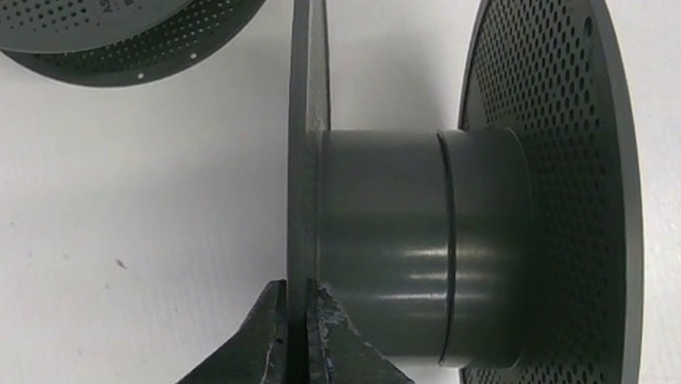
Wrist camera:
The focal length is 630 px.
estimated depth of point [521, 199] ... 178 mm.
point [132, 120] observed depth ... 326 mm.
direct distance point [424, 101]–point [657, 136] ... 115 mm.
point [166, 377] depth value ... 315 mm.
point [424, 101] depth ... 322 mm.
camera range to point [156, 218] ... 322 mm.
